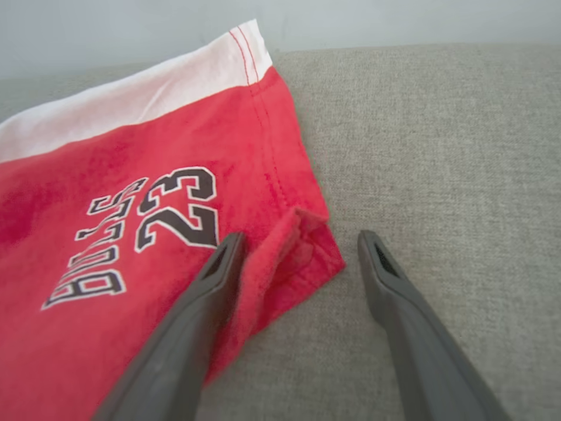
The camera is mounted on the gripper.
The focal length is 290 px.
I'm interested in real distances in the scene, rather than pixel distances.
Question: distance point (409, 192) and point (359, 111)
Answer: My estimate is 1.9 inches.

Question: I want to know how far point (369, 65) is from the camera.
Answer: Approximately 5.6 inches.

Question: How far away from the viewer does point (409, 192) sit?
Answer: The camera is 3.9 inches from point (409, 192).

